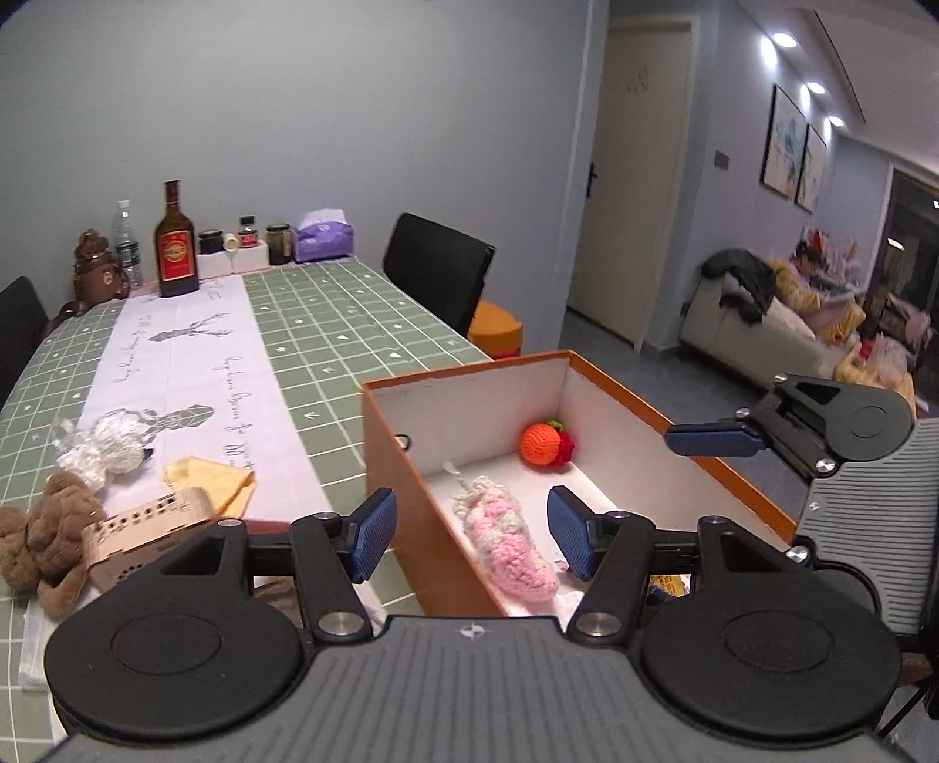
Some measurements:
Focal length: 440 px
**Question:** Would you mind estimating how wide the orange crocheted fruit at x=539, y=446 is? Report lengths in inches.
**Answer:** 1.5 inches

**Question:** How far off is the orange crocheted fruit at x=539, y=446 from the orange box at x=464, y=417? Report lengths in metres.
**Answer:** 0.084 metres

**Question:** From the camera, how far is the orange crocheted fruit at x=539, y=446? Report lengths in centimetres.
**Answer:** 42.5 centimetres

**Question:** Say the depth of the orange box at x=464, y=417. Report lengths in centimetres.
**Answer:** 39.7 centimetres

